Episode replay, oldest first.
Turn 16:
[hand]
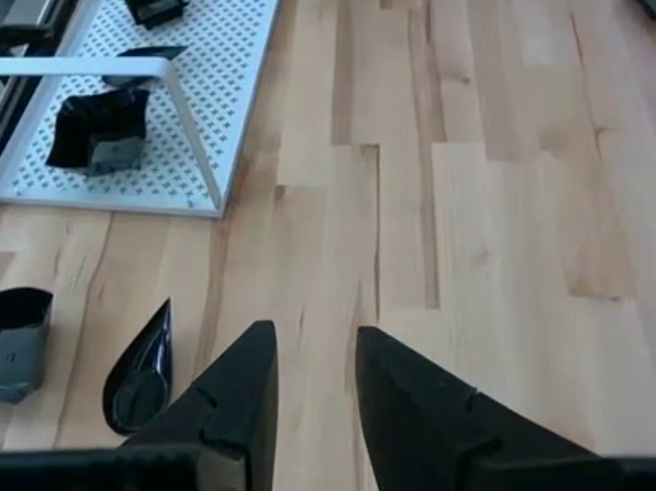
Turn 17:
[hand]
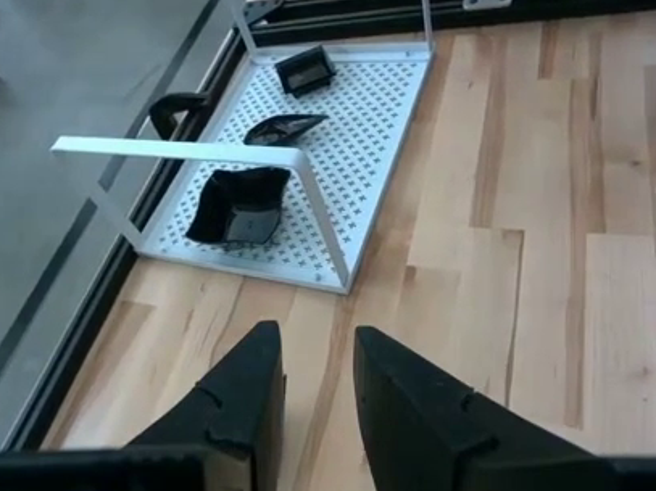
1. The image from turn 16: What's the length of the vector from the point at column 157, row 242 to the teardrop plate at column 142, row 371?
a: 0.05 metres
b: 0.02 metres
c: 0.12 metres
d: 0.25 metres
c: 0.12 metres
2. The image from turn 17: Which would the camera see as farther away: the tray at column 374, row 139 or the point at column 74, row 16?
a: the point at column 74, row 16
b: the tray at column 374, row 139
a: the point at column 74, row 16
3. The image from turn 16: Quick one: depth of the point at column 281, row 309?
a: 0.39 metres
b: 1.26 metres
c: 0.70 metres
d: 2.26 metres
a: 0.39 metres
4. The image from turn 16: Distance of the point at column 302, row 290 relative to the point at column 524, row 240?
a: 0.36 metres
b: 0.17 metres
b: 0.17 metres
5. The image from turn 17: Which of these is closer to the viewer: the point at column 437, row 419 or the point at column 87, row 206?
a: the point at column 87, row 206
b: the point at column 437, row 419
b: the point at column 437, row 419
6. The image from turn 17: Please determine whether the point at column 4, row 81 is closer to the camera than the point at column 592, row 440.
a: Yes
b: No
b: No
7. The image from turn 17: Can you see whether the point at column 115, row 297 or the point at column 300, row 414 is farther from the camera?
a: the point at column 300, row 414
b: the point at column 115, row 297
b: the point at column 115, row 297
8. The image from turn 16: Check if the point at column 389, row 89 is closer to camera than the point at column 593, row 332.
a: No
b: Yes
a: No
